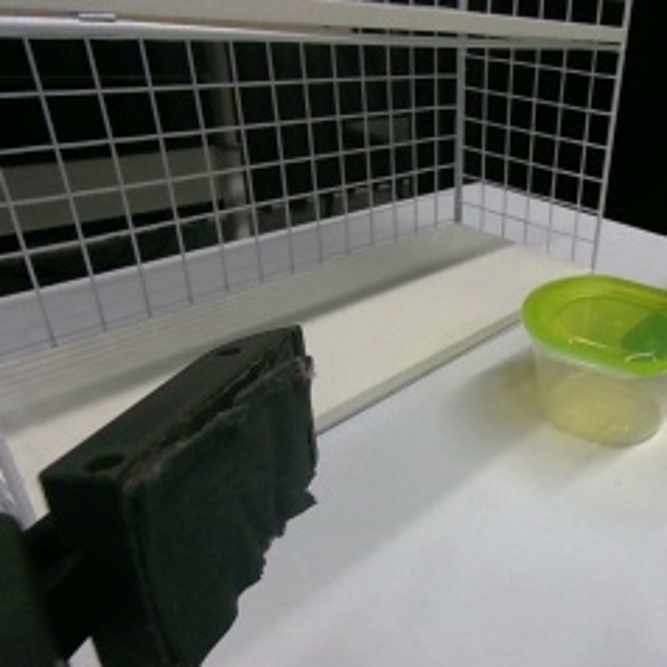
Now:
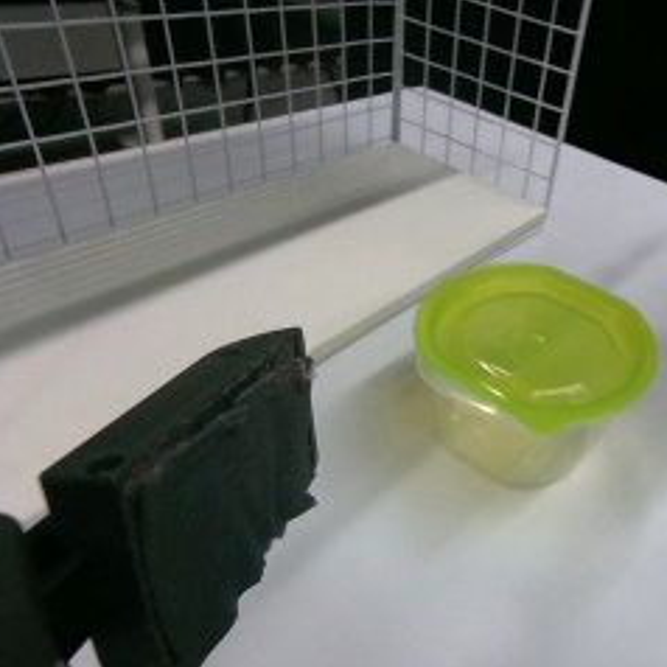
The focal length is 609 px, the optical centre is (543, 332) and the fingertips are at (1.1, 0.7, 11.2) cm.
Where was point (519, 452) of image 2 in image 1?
[610, 420]
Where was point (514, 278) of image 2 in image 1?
[587, 287]
